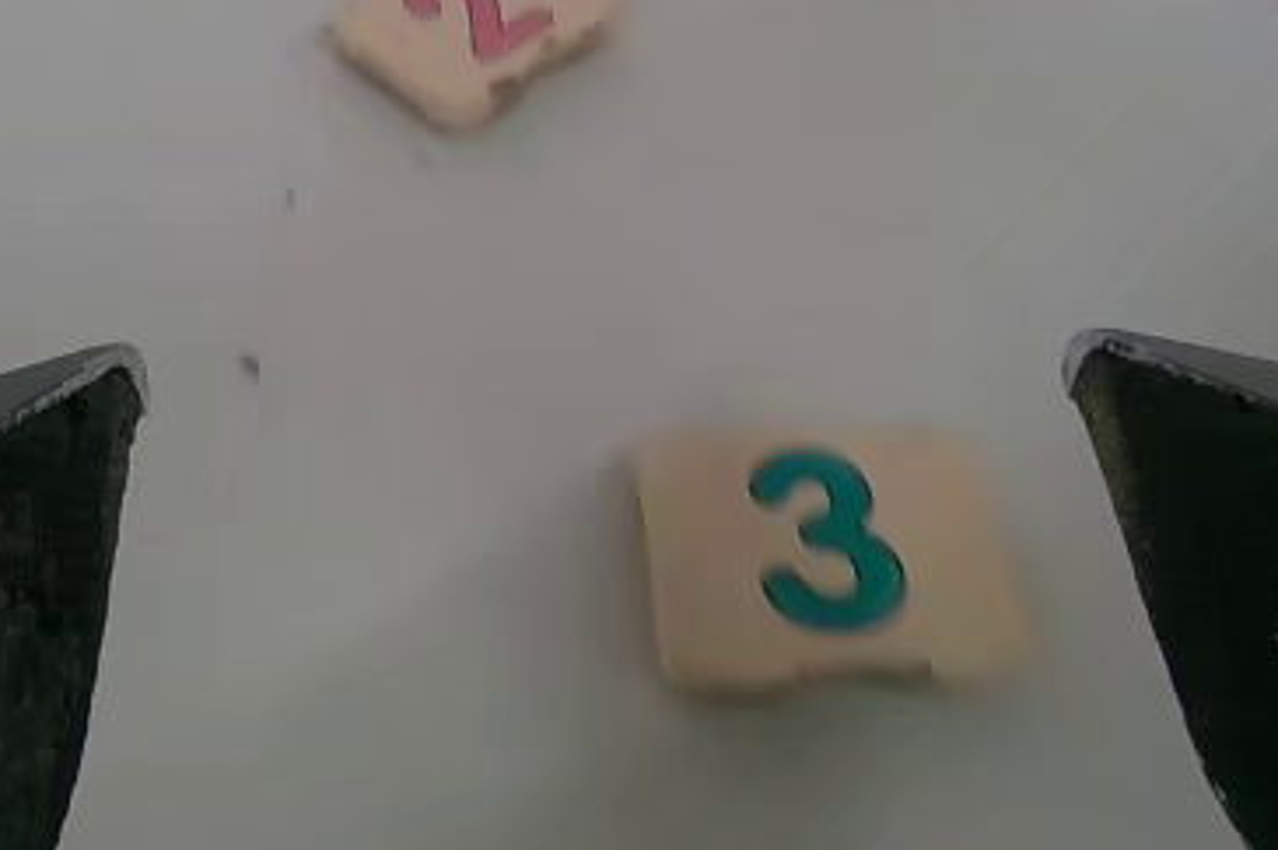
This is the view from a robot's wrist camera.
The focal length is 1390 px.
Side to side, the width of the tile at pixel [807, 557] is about 3.6 cm.
